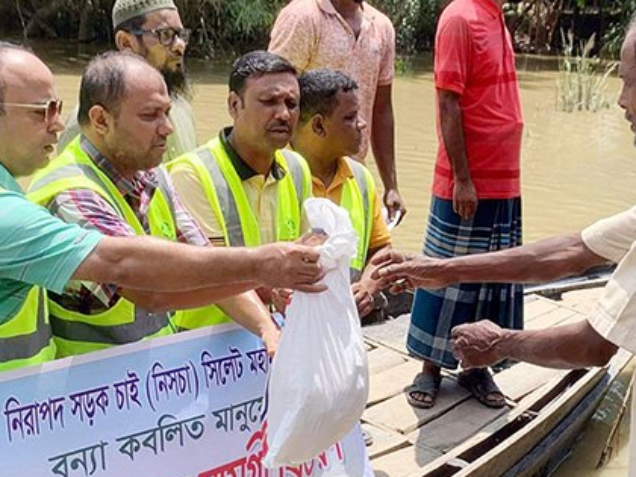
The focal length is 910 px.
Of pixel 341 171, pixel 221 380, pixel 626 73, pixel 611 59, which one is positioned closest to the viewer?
pixel 626 73

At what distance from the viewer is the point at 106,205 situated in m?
2.52

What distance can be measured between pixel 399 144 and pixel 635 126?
11408 millimetres

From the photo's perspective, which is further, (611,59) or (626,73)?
(611,59)

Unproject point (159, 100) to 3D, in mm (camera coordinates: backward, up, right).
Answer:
(-2639, 396, -454)

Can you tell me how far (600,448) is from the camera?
558 centimetres

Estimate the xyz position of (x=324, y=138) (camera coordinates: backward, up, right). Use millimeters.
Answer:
(-3370, 368, 26)

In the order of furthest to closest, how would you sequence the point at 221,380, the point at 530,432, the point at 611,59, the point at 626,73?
1. the point at 611,59
2. the point at 530,432
3. the point at 221,380
4. the point at 626,73

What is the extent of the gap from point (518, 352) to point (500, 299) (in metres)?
2.19

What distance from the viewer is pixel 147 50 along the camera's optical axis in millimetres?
3695

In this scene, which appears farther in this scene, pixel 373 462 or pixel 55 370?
pixel 373 462

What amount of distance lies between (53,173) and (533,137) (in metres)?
12.9

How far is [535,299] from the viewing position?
20.5 ft

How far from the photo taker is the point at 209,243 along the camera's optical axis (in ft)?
9.52

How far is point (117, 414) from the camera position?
8.18ft

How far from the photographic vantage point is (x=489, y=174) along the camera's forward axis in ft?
14.6

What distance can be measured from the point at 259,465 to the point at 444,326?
189 cm

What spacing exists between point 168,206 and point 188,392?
0.56m

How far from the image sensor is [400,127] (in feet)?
47.7

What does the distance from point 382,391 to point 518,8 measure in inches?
872

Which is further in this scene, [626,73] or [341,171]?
[341,171]

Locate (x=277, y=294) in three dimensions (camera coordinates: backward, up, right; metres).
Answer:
(-3.05, -0.19, -0.13)

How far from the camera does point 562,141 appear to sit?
14.5 meters
